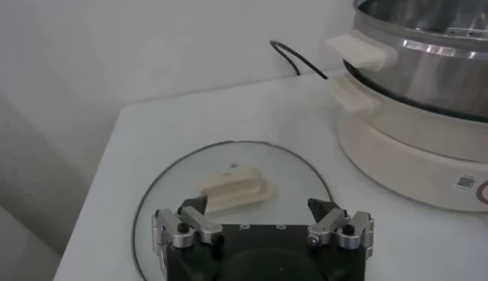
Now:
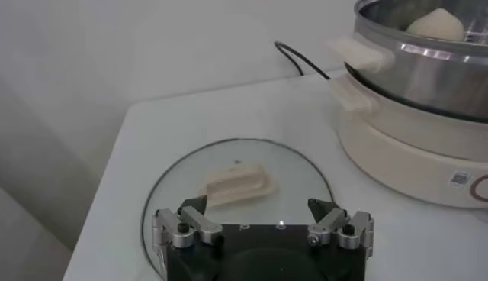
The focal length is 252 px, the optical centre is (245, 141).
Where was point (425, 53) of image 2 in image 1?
[428, 50]
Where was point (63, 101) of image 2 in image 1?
[53, 103]
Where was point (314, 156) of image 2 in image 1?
[313, 158]
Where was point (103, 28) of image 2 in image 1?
[94, 28]
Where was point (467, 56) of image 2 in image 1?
[473, 52]
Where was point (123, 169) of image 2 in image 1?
[114, 173]
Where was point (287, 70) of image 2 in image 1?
[284, 70]
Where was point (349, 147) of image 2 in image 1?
[349, 149]
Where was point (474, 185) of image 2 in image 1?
[481, 189]
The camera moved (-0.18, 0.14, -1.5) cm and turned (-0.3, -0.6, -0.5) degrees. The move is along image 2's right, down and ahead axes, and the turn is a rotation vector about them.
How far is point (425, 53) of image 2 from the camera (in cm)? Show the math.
Same point in image 1: (428, 50)
Lens distortion: small
Corrected for the turn = (428, 50) rotated by (0.3, 0.6, 0.5) degrees = (433, 49)
Shift in x = 433 - 425 = 8 px, too small to triangulate
Depth by eye ≈ 25.6 cm
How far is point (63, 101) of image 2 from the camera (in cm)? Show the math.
Same point in image 1: (53, 103)
Lens distortion: small
Corrected for the turn = (53, 103) rotated by (0.3, 0.6, 0.5) degrees = (57, 100)
Shift in x = 57 - 63 = -6 px, too small to triangulate
Depth by eye ≈ 59.2 cm
